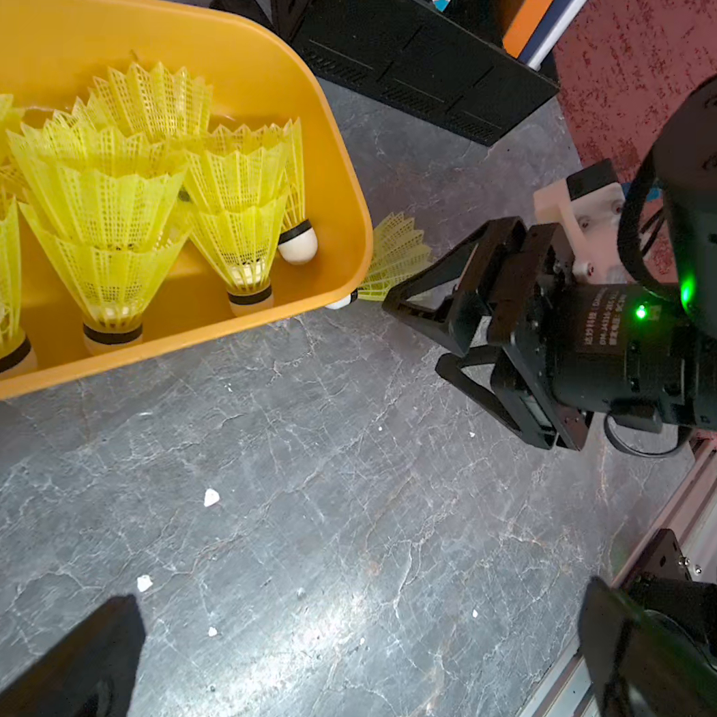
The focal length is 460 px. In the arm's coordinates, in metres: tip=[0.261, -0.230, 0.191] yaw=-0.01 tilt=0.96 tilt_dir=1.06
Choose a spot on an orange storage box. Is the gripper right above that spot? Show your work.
Orange storage box: at (52, 12)
Where the gripper would land: (163, 562)
Gap right in the picture ~ -0.092 m
Gap up in the picture ~ 0.225 m
Picture right, in the arm's axes = (cos(yaw), sin(yaw)) = (cos(-0.01), sin(-0.01)) = (1.000, -0.010)
Picture up, in the arm's axes = (-sin(yaw), cos(yaw)) = (0.010, 1.000)
Move = gap right * picture right + gap up * picture up = -0.092 * (1.000, -0.010) + 0.225 * (0.010, 1.000) = (-0.090, 0.226) m
Target = tip + move = (0.261, -0.230) + (-0.090, 0.226) = (0.171, -0.004) m
Distance to move = sqrt((-0.090)**2 + 0.226**2) = 0.243 m
Lined up (within 0.02 m)? 0.243 >= 0.02, so no
